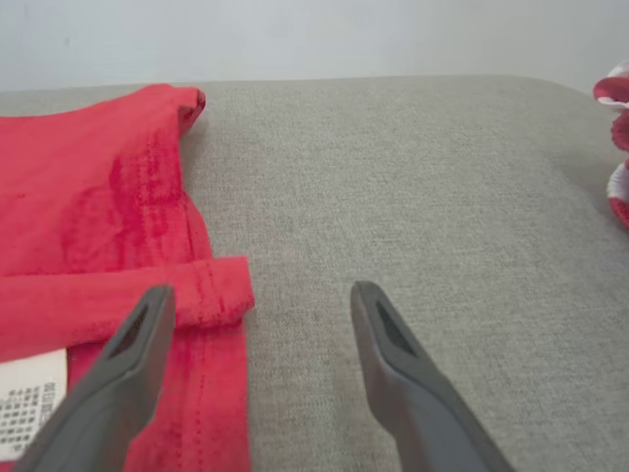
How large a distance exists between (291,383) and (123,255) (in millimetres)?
85

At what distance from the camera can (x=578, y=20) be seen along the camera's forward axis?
564 millimetres

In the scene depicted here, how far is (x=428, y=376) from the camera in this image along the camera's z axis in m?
0.081

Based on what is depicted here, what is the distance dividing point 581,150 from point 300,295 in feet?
0.716

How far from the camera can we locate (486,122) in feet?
1.022

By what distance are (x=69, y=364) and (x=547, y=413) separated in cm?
14.8

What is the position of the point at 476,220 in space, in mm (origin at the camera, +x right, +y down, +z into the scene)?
(74, -6, 214)

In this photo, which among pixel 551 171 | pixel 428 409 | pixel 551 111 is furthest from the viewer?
pixel 551 111

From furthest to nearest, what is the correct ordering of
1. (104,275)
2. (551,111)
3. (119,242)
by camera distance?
(551,111), (119,242), (104,275)

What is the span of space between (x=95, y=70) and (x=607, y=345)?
0.535 m

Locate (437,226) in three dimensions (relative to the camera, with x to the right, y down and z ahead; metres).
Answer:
(0.055, -0.004, 0.207)

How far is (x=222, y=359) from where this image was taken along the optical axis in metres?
0.138

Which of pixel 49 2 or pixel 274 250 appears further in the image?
pixel 49 2

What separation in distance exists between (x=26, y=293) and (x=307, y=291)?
0.096m

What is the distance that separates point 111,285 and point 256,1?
1.445 feet

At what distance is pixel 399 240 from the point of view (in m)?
0.196

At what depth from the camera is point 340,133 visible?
0.279m

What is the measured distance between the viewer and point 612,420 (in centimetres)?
13.8

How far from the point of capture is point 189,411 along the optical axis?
0.121 metres

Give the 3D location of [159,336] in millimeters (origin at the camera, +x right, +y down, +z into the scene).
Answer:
(-34, 22, 94)

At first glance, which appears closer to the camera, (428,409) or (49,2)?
(428,409)

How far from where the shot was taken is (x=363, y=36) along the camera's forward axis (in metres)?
0.534

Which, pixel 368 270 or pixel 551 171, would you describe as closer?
pixel 368 270
